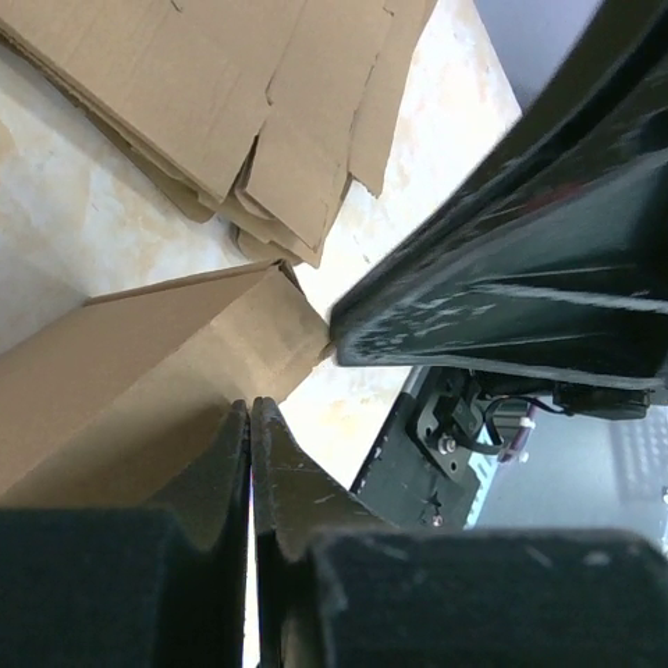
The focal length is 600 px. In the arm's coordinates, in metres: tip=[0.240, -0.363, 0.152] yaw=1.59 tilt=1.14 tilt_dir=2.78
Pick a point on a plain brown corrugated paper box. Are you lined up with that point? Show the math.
Plain brown corrugated paper box: at (68, 427)
Where the gripper would land if lowered vertically: (48, 413)
Error right in the image ≈ -0.043 m (as if seen from straight overhead; perspective puts the point's pixel right of the landing spot)
Error up in the image ≈ -0.004 m
Image right, in the arm's axes = (cos(yaw), sin(yaw)) = (cos(1.59), sin(1.59)) = (-0.019, 1.000)
Image up, in the arm's axes = (-sin(yaw), cos(yaw)) = (-1.000, -0.019)
Move = error right × image right + error up × image up = -0.043 × (-0.019, 1.000) + (-0.004) × (-1.000, -0.019) = (0.005, -0.043) m
New position = tip + move = (0.240, -0.363) + (0.005, -0.043) = (0.245, -0.406) m
Length of the move = √(0.005² + (-0.043)²) = 0.043 m
Lined up (within 0.02 m)? 0.043 ≥ 0.02, so no
